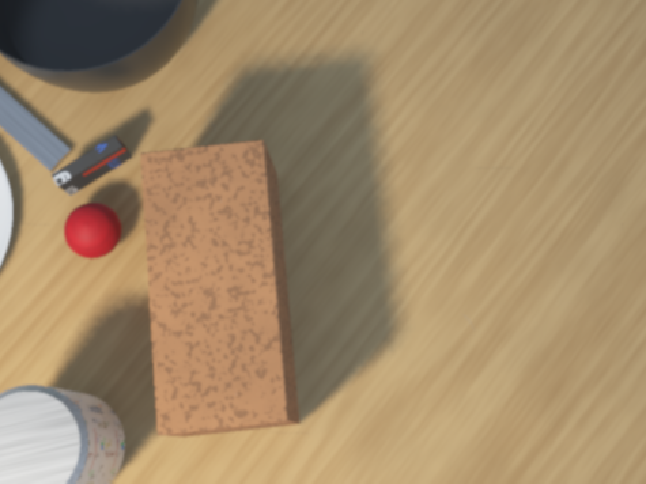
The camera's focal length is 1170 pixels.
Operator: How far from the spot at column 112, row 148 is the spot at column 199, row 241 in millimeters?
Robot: 124 mm
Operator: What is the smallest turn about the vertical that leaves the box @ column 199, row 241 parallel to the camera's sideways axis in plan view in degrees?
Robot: 84 degrees
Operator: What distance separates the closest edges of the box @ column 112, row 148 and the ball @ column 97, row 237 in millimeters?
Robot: 17 mm
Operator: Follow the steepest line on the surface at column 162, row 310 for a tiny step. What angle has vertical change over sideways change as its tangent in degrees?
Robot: 0 degrees
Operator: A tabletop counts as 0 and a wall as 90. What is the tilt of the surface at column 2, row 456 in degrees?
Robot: 0 degrees
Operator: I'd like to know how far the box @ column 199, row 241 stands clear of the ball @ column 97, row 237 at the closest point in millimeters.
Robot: 32 mm
